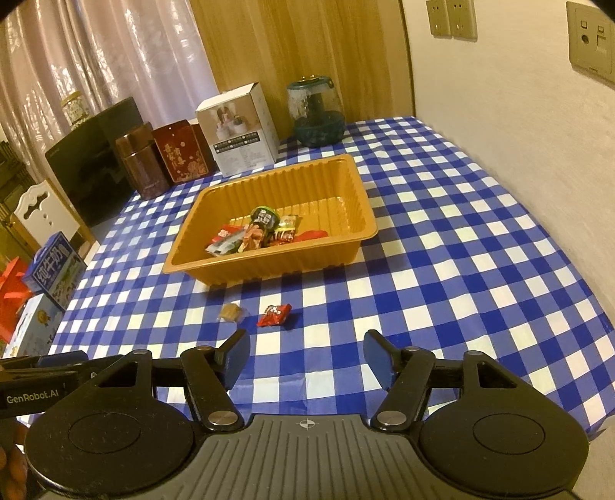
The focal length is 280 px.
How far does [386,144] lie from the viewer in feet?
1.920

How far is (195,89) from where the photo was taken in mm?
1265

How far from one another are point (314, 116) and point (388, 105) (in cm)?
24.7

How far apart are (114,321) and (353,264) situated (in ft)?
1.240

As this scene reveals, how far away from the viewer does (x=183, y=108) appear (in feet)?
4.351

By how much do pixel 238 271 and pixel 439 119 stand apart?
575 millimetres

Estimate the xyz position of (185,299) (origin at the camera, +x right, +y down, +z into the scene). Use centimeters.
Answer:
(-17.4, 4.8, 38.5)

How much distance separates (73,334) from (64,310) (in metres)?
0.550

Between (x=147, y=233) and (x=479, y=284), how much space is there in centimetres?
61.0

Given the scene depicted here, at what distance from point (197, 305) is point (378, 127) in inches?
23.69

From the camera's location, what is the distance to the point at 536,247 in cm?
30.0

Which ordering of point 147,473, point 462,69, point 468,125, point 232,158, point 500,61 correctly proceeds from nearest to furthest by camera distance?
point 147,473, point 500,61, point 462,69, point 468,125, point 232,158

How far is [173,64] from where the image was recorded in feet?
3.725

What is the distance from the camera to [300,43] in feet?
1.784

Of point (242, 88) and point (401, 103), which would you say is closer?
point (242, 88)

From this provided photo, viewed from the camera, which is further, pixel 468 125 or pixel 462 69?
pixel 468 125

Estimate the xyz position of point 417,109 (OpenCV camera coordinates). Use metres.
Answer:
(0.304, -0.430, 0.667)

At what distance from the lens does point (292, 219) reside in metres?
0.435

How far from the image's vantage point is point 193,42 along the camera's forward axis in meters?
1.054

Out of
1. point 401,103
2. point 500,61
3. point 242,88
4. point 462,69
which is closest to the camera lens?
point 500,61

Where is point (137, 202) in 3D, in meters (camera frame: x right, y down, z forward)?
(-0.471, -0.177, 0.684)

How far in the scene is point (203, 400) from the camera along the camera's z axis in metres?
0.063

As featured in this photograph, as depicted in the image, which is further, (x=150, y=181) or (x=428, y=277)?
(x=150, y=181)
